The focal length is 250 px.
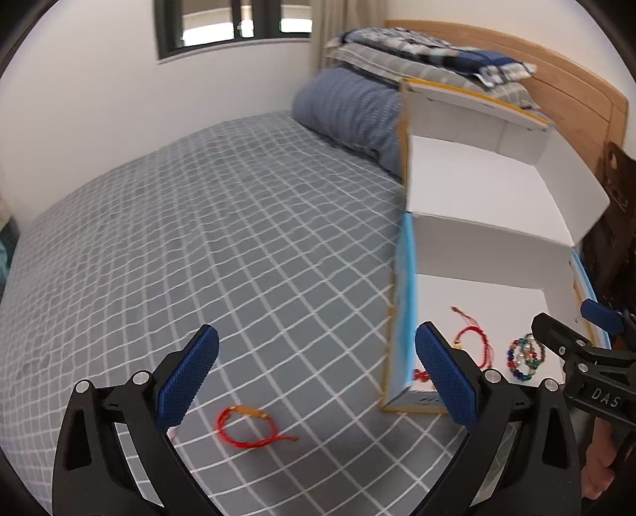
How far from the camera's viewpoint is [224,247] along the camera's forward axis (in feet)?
1.473

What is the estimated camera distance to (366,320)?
323 mm

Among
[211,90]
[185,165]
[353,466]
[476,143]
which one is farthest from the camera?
[211,90]

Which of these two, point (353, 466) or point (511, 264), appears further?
point (511, 264)

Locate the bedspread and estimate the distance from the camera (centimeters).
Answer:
(199, 246), 45.4 centimeters

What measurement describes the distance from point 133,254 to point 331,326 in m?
0.470

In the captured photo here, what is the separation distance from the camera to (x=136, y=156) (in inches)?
29.81

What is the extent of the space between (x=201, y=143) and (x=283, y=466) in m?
0.979

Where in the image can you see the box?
(402, 318)

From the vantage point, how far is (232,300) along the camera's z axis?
0.356 m

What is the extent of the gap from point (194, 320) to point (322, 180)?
0.477 metres

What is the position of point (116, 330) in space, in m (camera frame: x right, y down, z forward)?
(-0.346, 0.120, 0.305)

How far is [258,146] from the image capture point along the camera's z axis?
2.621 ft

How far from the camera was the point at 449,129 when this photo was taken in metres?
0.374

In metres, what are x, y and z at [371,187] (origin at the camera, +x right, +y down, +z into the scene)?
(0.138, -0.186, 0.593)

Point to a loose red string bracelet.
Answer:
[247, 429]

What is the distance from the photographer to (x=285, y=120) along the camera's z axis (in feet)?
3.053

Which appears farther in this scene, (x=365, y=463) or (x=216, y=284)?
(x=216, y=284)

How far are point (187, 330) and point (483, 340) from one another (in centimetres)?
43.6

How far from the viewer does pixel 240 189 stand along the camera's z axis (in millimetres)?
615
